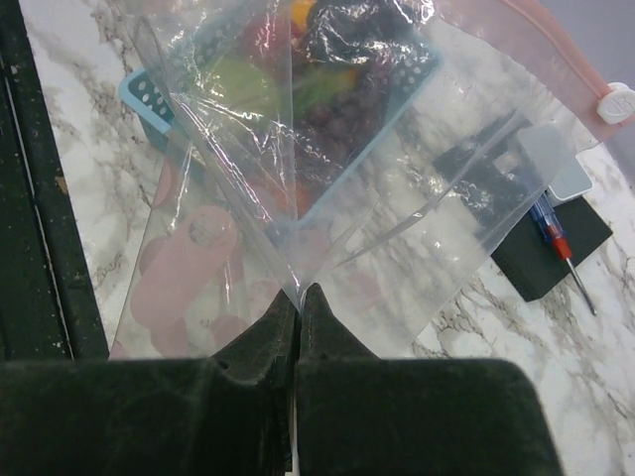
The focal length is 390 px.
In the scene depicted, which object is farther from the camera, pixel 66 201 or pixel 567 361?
pixel 567 361

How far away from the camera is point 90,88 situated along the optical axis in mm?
429

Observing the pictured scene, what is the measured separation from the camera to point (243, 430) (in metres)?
0.053

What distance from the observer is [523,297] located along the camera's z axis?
0.452 m

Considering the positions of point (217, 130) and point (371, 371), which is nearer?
point (371, 371)

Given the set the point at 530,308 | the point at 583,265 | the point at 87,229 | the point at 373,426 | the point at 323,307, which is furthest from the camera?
the point at 583,265

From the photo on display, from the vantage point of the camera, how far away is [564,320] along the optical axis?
0.458m

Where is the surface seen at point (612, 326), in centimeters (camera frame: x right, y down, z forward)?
(35.8, 10.5, 47.0)

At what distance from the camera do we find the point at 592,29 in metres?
0.564

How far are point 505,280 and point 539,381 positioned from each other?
0.380 ft

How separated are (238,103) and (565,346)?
0.462 metres

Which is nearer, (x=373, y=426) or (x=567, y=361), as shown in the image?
(x=373, y=426)

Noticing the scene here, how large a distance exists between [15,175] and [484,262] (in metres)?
0.510

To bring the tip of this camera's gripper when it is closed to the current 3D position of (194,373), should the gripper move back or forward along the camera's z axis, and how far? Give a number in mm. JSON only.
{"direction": "back", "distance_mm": 113}

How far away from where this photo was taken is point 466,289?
1.454ft

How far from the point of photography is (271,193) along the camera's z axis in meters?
0.163

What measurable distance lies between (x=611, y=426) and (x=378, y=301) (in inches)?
13.74

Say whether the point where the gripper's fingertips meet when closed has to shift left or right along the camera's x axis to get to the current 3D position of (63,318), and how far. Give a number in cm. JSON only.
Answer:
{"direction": "left", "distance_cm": 22.5}

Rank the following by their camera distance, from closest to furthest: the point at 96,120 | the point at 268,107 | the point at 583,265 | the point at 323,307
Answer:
the point at 323,307
the point at 268,107
the point at 96,120
the point at 583,265

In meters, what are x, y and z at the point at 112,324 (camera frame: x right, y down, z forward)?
(-0.189, 0.076, 0.351)

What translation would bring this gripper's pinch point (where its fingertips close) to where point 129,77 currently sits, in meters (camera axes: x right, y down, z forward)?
(-0.167, -0.167, 0.199)

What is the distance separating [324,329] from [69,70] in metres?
0.487

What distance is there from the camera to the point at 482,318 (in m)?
0.435

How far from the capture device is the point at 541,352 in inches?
17.17

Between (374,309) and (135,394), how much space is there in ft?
0.860

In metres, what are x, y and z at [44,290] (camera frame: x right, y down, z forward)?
(-0.252, 0.045, 0.351)

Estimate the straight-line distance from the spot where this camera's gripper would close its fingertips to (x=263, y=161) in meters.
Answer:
0.057
